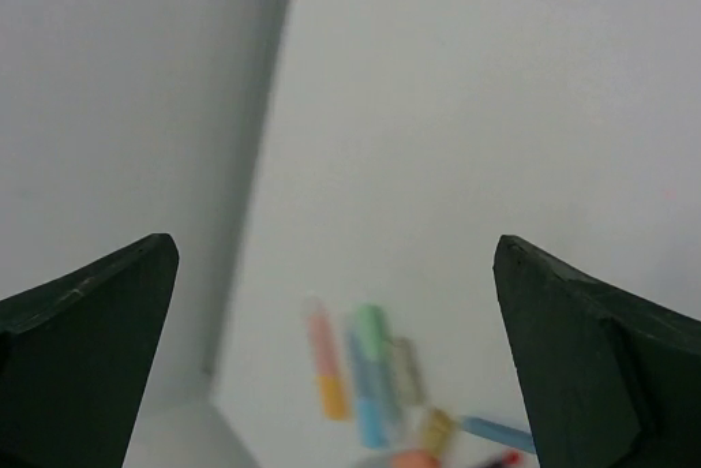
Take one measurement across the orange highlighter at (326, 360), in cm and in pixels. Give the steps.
True size: about 11.3 cm
Edge pixels: (314, 299), (338, 419)
Apparent size = sqrt((338 - 314)^2 + (419 - 299)^2) = 122 px
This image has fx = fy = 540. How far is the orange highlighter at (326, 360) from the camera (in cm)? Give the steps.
Depth = focal length * true size / apparent size = 540 * 11.3 / 122 = 50.0 cm
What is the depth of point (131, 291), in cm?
12.3
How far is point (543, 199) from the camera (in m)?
0.341
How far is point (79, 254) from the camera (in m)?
0.567
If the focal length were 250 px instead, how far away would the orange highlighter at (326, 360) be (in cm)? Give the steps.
Depth = focal length * true size / apparent size = 250 * 11.3 / 122 = 23.2 cm
